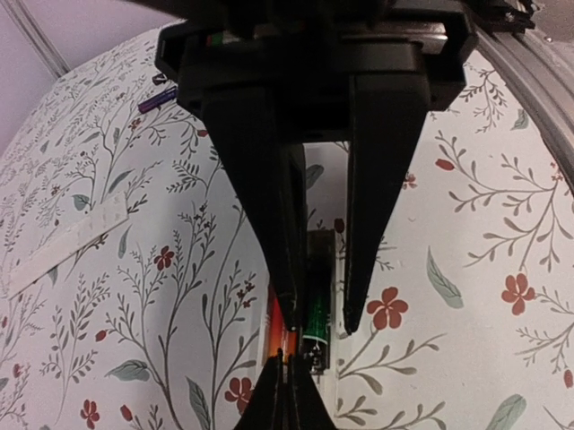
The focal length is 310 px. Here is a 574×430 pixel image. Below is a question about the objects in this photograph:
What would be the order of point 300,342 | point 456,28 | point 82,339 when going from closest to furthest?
point 456,28 → point 300,342 → point 82,339

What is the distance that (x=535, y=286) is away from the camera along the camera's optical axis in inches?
4.15

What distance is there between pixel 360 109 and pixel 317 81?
14 mm

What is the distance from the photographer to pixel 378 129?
0.07 metres

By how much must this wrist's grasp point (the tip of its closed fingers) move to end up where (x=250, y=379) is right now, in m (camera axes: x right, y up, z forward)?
(-0.015, -0.022, 0.026)

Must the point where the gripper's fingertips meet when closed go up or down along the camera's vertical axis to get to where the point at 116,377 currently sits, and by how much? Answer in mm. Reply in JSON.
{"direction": "down", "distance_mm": 38}

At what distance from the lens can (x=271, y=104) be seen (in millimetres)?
75

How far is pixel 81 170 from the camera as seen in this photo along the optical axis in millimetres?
246

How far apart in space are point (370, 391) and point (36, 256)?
0.27m

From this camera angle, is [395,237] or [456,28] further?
[395,237]

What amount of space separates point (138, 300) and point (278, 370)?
110 millimetres

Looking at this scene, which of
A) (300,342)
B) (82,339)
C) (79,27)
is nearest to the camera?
(300,342)

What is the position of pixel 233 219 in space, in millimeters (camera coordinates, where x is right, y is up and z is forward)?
(-28, -4, 169)

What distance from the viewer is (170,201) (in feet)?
0.62

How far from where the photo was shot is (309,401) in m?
0.07

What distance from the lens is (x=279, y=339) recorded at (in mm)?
101

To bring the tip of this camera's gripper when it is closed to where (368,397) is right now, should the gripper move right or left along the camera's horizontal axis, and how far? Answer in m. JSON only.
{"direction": "right", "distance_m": 0.033}

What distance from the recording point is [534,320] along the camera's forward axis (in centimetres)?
9.8

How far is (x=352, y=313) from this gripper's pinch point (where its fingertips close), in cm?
2.9

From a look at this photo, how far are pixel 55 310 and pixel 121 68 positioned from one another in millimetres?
359

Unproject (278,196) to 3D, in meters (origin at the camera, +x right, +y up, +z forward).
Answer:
(-0.002, 0.004, 0.083)

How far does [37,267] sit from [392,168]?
0.27 metres

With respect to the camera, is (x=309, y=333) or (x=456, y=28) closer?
(x=456, y=28)

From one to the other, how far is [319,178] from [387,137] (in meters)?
0.10

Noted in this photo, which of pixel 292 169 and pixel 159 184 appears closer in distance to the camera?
pixel 292 169

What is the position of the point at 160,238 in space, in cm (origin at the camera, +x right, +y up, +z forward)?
(-7.5, -1.7, 17.5)

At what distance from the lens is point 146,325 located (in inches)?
5.71
